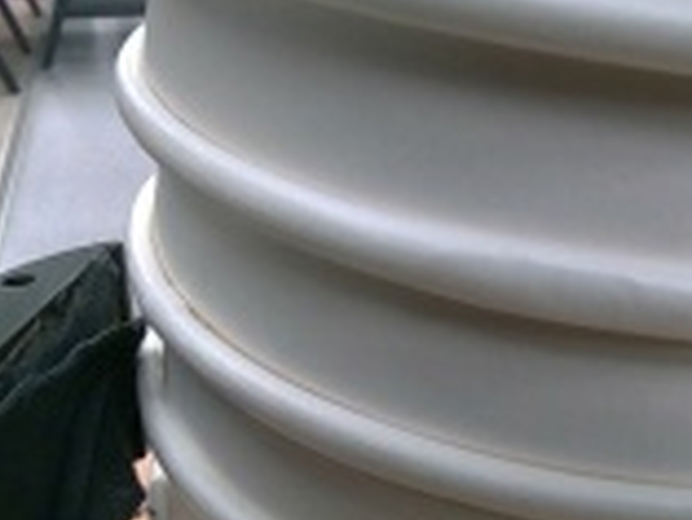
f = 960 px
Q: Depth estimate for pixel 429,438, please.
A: approximately 2.2 in
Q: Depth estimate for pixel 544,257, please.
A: approximately 2.0 in
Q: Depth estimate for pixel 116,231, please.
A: approximately 88.6 in
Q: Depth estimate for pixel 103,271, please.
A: approximately 3.7 in
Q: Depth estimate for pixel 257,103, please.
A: approximately 2.3 in
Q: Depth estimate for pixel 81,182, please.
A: approximately 99.6 in
